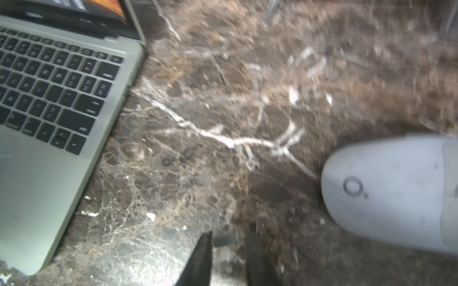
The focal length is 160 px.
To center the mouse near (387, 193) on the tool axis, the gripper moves 96 mm to the right and 21 mm up.
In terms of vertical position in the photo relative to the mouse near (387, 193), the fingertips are further down.
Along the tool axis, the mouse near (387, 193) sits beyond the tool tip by 13 mm.
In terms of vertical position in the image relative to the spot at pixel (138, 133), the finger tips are further down.
